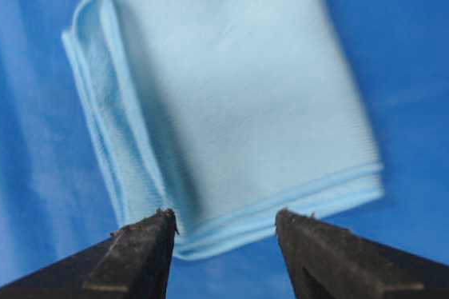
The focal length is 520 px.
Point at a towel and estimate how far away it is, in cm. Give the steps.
Pixel: (222, 104)
Opposite edges: (93, 146), (345, 62)
Size in the image = sqrt((345 - 93)**2 + (146 - 62)**2) = 266 px
Actual size ~ 14.6 cm
Depth = focal length * actual size / size in the image = 520 * 14.6 / 266 = 28.5 cm
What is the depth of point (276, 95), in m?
0.282
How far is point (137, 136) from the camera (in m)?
0.280
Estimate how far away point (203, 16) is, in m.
0.287
